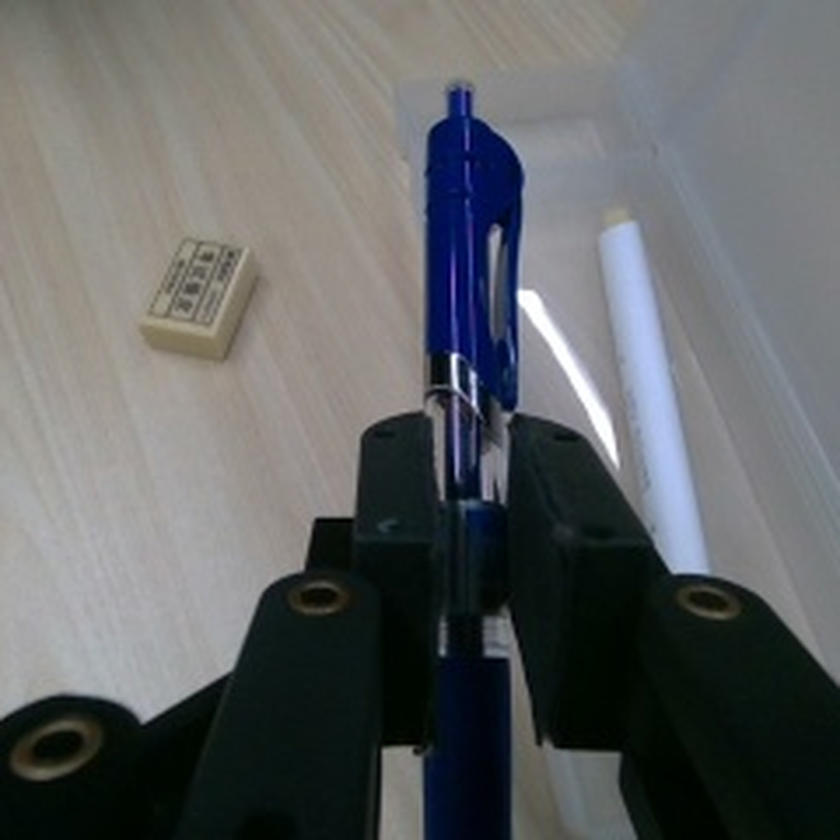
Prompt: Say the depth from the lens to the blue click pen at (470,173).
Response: Around 97 millimetres

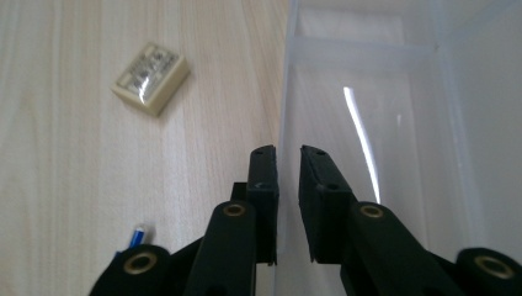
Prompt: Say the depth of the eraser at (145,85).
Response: Around 125 millimetres

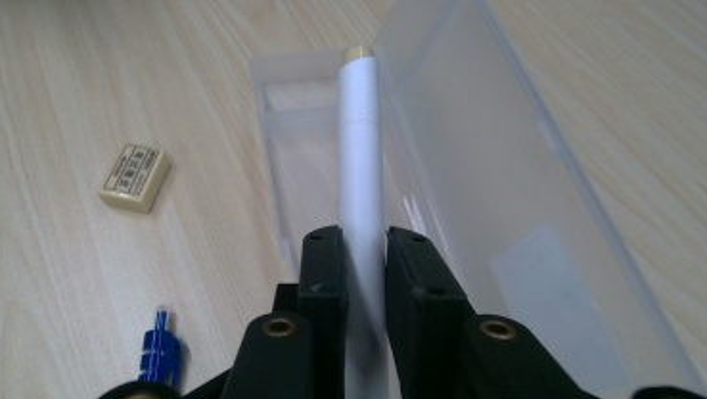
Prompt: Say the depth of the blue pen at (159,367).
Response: Around 166 millimetres

